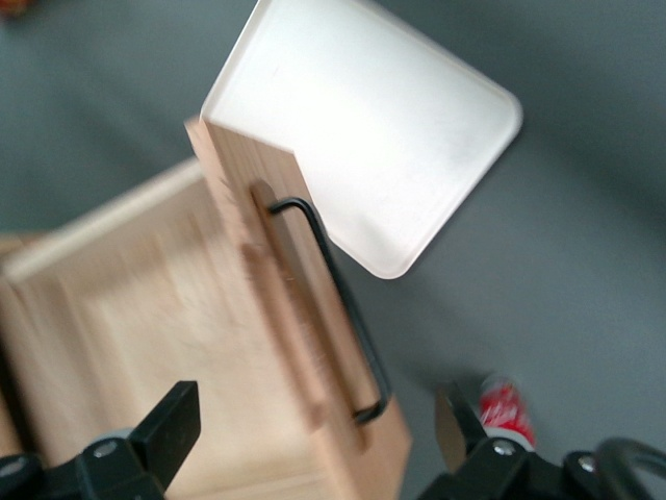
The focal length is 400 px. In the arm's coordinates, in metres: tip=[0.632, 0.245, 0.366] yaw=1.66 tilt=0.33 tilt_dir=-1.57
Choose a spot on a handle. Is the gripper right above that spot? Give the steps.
Handle: at (343, 302)
Going straight down, the gripper lands at: (430, 260)
Error right in the image ≈ -0.029 m
Error up in the image ≈ 0.004 m
Image right, in the arm's axes = (cos(yaw), sin(yaw)) = (cos(1.66), sin(1.66)) = (-0.089, 0.996)
Image up, in the arm's axes = (-sin(yaw), cos(yaw)) = (-0.996, -0.089)
Move = error right × image right + error up × image up = -0.029 × (-0.089, 0.996) + 0.004 × (-0.996, -0.089) = (-0.001, -0.029) m
New position = tip + move = (0.632, 0.245) + (-0.001, -0.029) = (0.631, 0.216) m
Distance to move = √((-0.001)² + (-0.029)²) = 0.029 m
Lined up (within 0.02 m)? 0.029 ≥ 0.02, so no
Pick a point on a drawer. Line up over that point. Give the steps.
Drawer: at (156, 313)
Going straight down, the gripper lands at: (430, 260)
Error right in the image ≈ -0.217 m
Error up in the image ≈ -0.021 m
Image right, in the arm's axes = (cos(yaw), sin(yaw)) = (cos(1.66), sin(1.66)) = (-0.089, 0.996)
Image up, in the arm's axes = (-sin(yaw), cos(yaw)) = (-0.996, -0.089)
Move = error right × image right + error up × image up = -0.217 × (-0.089, 0.996) + (-0.021) × (-0.996, -0.089) = (0.040, -0.214) m
New position = tip + move = (0.632, 0.245) + (0.040, -0.214) = (0.672, 0.031) m
Distance to move = √(0.040² + (-0.214)²) = 0.218 m
Lined up already (within 0.02 m)? 0.218 ≥ 0.02, so no
